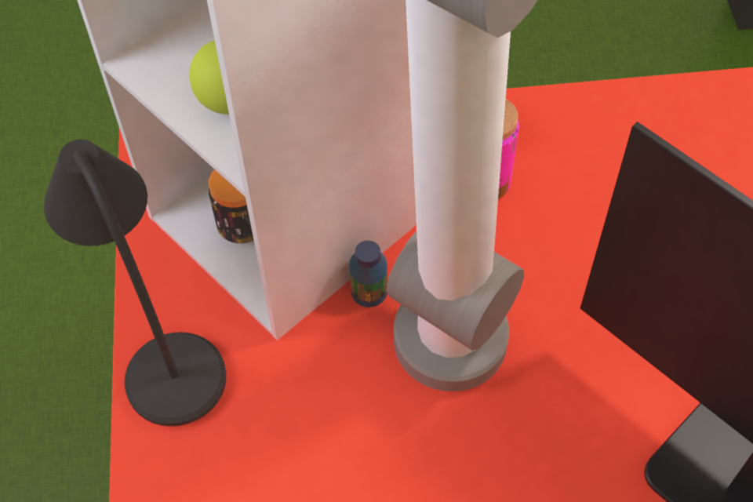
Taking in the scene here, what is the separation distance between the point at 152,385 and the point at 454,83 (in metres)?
0.618

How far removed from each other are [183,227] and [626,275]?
57.5 cm

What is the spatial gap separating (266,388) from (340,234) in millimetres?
202

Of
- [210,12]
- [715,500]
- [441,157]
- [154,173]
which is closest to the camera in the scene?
[210,12]

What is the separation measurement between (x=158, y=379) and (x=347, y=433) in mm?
230

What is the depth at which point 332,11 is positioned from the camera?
1002 millimetres

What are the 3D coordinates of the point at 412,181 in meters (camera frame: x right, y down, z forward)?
(0.043, -0.083, 1.348)

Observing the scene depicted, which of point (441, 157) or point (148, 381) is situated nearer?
point (441, 157)

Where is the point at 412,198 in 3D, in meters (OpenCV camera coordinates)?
(0.044, -0.064, 1.380)

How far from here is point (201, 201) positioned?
145.4 cm

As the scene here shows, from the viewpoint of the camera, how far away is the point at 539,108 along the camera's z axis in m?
1.539

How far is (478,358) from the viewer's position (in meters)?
1.299

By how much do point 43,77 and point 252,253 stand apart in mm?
1393

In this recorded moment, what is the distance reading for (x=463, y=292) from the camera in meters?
1.168

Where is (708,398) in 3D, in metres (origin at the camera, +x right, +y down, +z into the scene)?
(0.354, 0.157, 1.196)

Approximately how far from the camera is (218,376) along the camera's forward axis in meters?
1.310

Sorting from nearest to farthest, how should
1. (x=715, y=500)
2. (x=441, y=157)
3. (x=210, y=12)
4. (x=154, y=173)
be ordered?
(x=210, y=12)
(x=441, y=157)
(x=715, y=500)
(x=154, y=173)

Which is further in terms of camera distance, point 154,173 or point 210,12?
point 154,173

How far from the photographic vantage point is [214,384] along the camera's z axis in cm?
130.4

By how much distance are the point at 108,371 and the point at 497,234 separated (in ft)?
3.442

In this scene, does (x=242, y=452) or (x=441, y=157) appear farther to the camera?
(x=242, y=452)

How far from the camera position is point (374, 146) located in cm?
122.1

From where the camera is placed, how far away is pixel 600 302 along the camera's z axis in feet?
4.056
